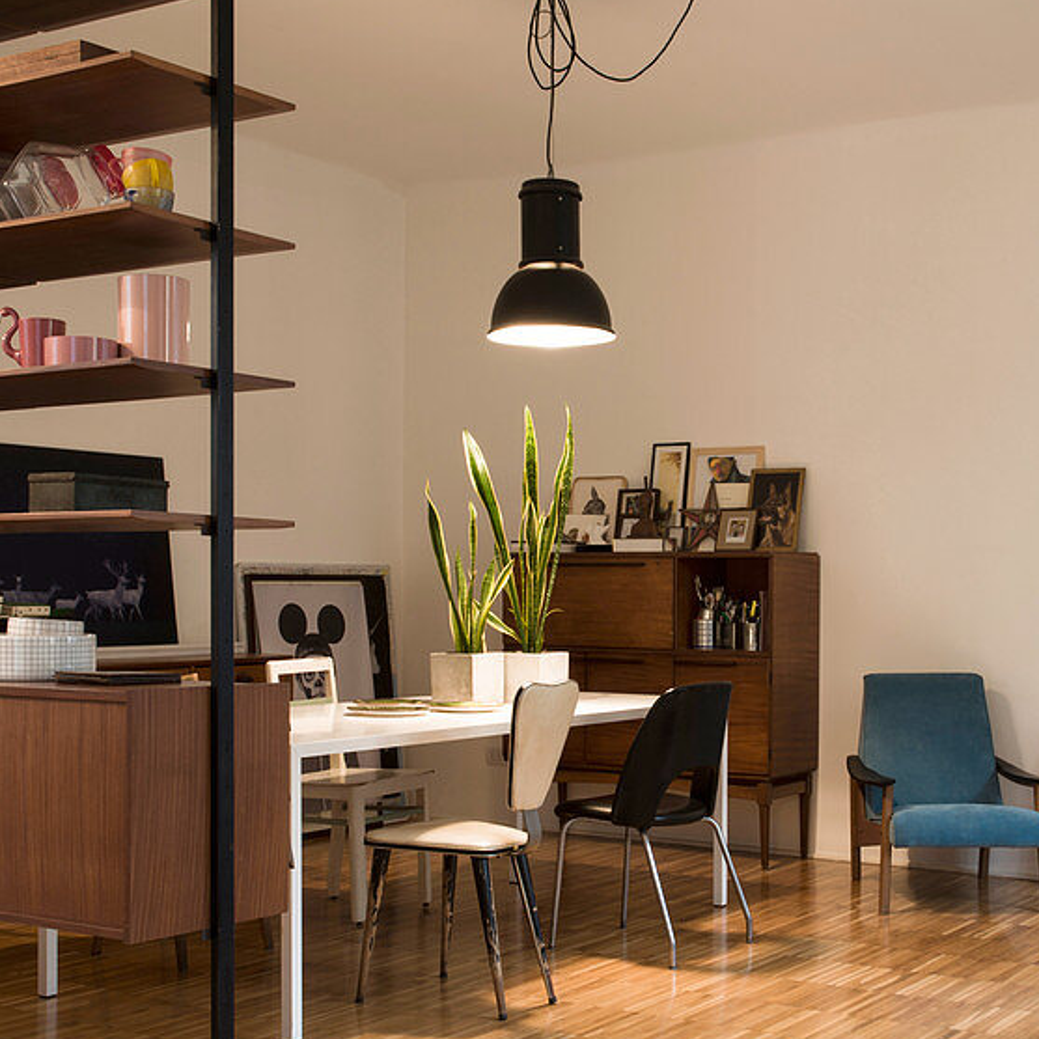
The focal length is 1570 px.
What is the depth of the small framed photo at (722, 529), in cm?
723.0
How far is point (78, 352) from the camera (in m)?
3.101
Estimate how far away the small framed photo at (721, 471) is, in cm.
728.1
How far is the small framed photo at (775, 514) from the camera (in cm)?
706.6
